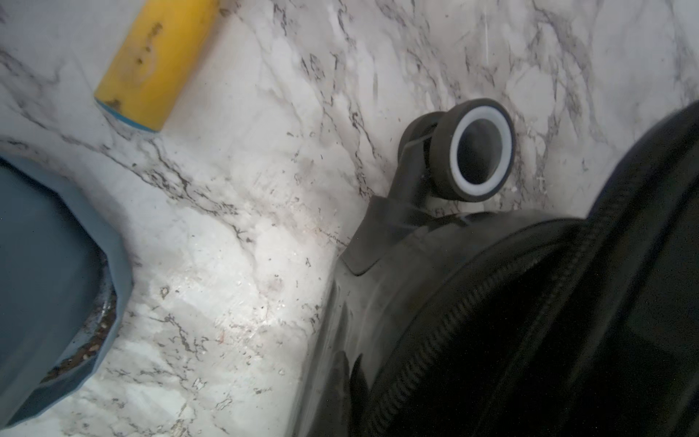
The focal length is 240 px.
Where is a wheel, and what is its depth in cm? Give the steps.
Position in the image: (472, 173)
Opposite edges: (430, 145), (513, 154)
Apparent size = √((513 - 430)² + (154 - 145)²) = 83 px
Physical size ≈ 4.7 cm
Distance = focal length · physical size / apparent size = 240 · 4.7 / 83 = 13.6 cm
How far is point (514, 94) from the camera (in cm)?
19.0
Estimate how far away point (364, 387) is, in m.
0.072
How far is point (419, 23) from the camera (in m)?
0.159
